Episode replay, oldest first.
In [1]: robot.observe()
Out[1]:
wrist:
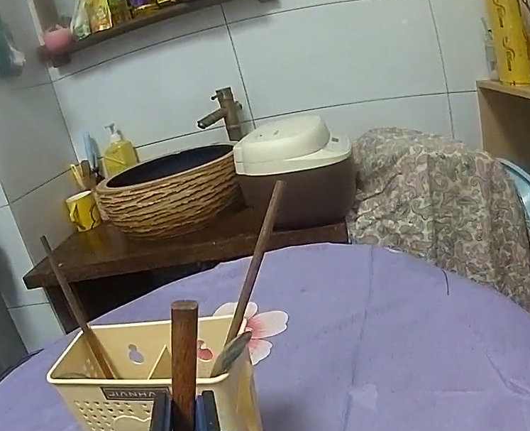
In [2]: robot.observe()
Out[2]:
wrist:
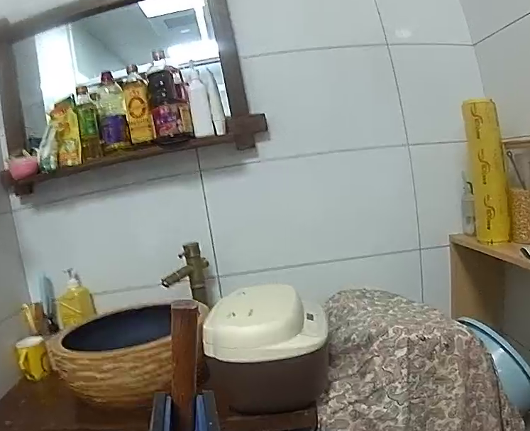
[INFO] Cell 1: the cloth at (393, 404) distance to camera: 38.1 cm
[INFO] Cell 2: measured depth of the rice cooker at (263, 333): 72.3 cm
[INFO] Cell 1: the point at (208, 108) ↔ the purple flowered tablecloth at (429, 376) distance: 103.7 cm
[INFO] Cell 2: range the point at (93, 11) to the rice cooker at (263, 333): 101.4 cm
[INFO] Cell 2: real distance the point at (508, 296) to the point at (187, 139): 103.7 cm
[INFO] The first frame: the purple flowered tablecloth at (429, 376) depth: 40.5 cm
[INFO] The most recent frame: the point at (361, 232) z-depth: 120.8 cm
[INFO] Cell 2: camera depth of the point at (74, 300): 111.4 cm
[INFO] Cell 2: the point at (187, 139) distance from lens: 108.1 cm
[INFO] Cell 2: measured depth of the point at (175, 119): 104.8 cm
